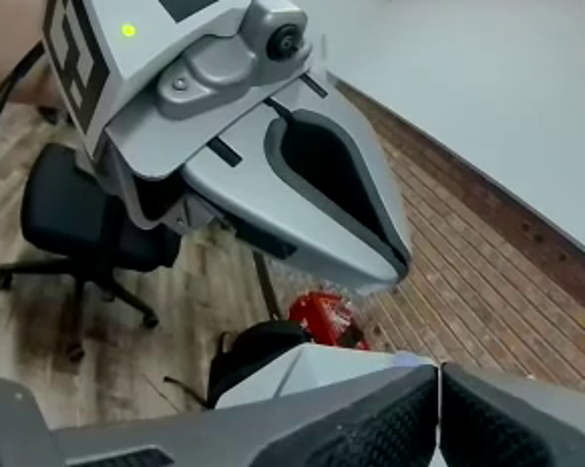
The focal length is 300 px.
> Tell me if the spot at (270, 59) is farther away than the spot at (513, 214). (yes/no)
no
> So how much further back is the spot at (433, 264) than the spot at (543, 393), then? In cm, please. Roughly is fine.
around 127 cm
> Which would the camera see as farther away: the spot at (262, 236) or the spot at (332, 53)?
the spot at (332, 53)
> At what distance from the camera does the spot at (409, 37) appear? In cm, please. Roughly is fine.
around 200 cm
